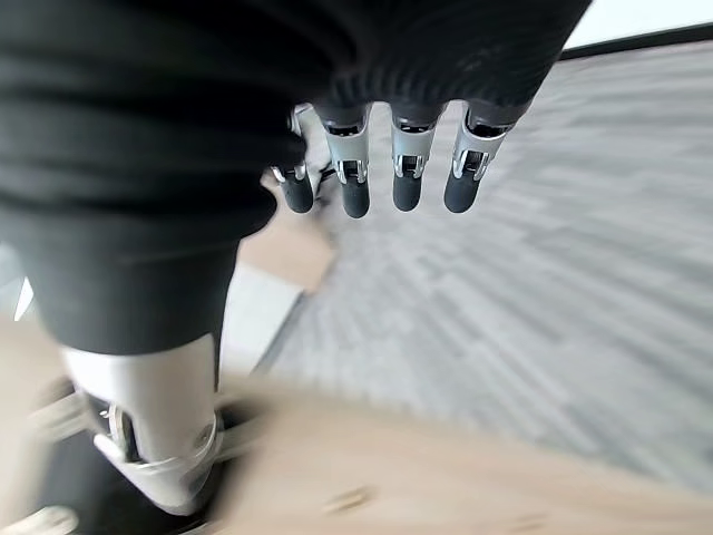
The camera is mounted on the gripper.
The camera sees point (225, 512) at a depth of 14.7cm.
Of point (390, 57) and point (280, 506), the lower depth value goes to point (390, 57).
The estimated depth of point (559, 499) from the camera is 21.5cm.
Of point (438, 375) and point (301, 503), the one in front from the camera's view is point (301, 503).
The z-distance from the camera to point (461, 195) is 16.9cm.
